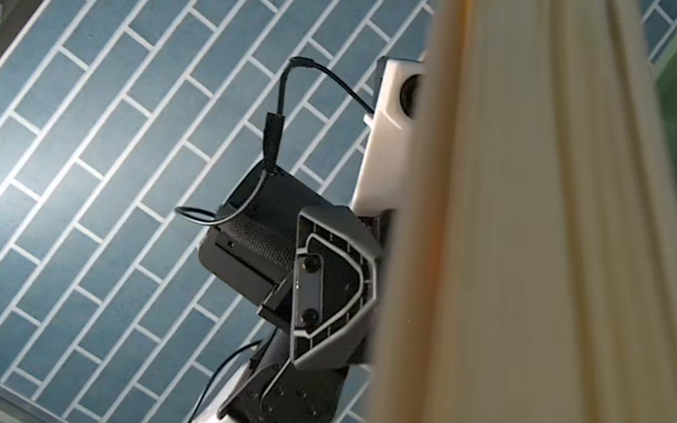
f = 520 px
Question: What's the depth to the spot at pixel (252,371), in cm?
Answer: approximately 35.5 cm

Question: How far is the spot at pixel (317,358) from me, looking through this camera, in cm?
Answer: approximately 21.9 cm

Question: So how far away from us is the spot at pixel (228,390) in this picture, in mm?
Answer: approximately 368 mm

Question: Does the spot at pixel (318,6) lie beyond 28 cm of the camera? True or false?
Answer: true

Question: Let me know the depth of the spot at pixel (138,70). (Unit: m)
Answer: approximately 0.704 m

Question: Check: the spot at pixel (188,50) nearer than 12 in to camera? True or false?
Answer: false

